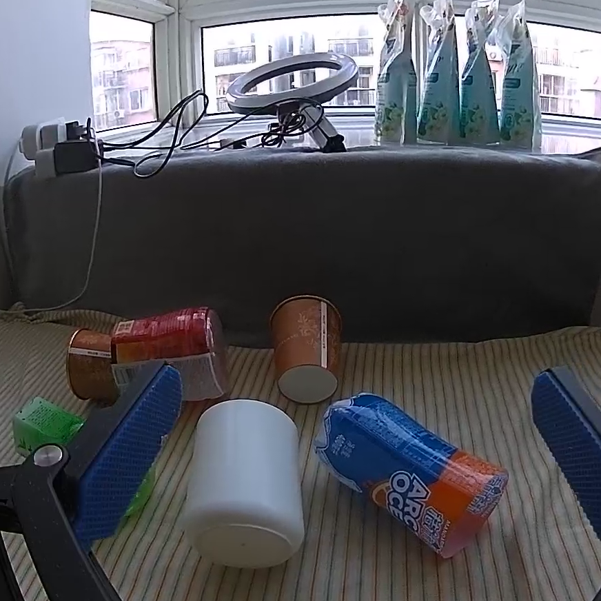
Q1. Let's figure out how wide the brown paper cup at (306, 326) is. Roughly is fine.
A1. 57 millimetres

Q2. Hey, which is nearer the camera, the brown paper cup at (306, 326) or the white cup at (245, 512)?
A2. the white cup

